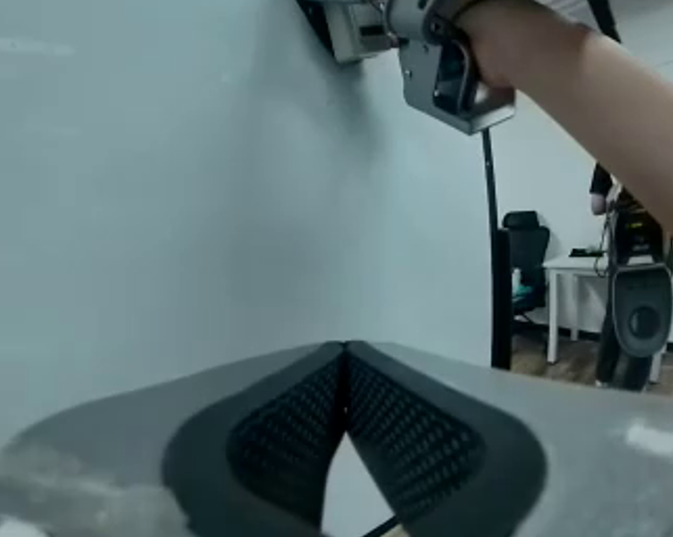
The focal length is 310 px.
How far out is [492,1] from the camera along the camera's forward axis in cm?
12.5

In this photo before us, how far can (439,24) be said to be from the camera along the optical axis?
138 mm

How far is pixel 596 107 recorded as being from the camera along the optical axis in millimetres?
124

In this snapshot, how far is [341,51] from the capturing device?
0.207 m

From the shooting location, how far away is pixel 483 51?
14.8cm

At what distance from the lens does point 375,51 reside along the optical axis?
0.210 meters
